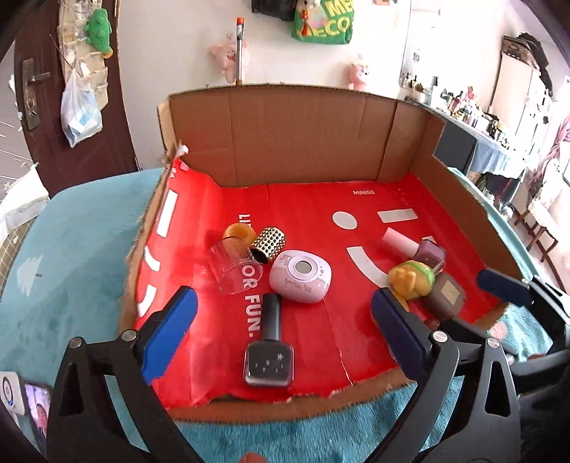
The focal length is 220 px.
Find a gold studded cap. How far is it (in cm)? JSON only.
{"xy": [269, 244], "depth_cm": 19.8}
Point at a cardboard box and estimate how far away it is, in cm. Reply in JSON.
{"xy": [285, 142], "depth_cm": 25.8}
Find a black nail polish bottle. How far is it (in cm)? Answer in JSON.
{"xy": [269, 353], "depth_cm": 13.4}
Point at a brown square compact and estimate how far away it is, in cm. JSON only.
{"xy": [445, 294], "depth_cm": 17.0}
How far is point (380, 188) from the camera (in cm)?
31.5
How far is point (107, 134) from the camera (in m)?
0.780
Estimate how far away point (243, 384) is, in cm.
12.8
